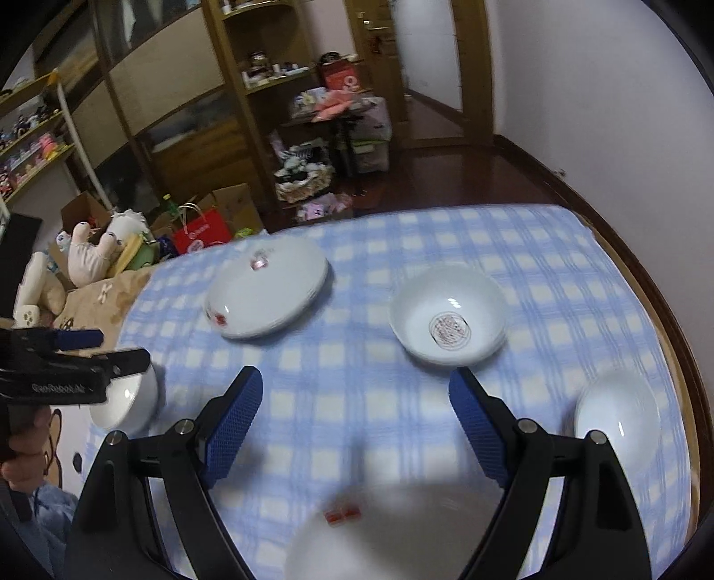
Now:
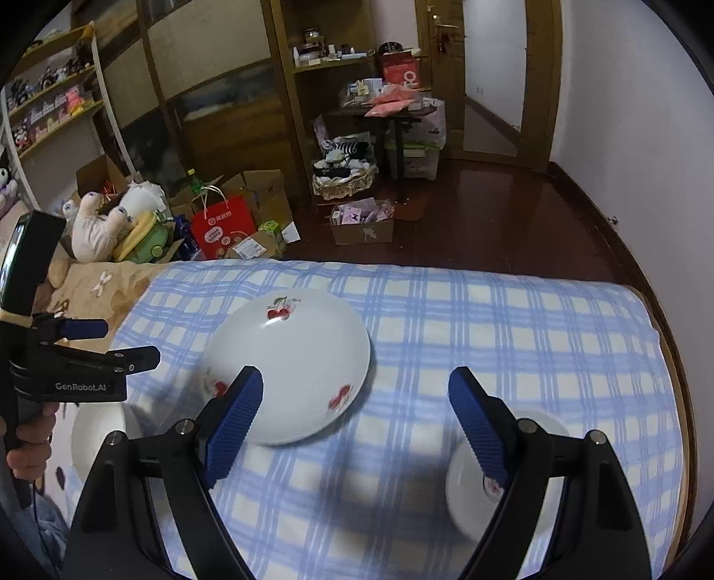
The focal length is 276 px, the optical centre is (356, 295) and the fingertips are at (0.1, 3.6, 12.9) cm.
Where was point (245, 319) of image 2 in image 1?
[233, 273]
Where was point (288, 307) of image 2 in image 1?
[266, 257]
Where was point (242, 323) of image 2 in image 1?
[232, 277]
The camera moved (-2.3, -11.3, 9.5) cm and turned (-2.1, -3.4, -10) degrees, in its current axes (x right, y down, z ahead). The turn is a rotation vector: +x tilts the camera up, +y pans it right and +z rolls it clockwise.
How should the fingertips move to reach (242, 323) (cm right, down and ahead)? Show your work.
Match in image 1: (232, 277)
Lens distortion: too large to triangulate
Depth: about 32.1 cm
Right of the camera: about -14.2 cm
Down from the camera: about 3.5 cm
Offset = (right, down, depth) - fingertips = (-14.2, 3.5, 32.1) - (0.1, 3.6, 12.9) = (-14.3, -0.1, 19.2) cm
Is that point where the fingertips would close? no
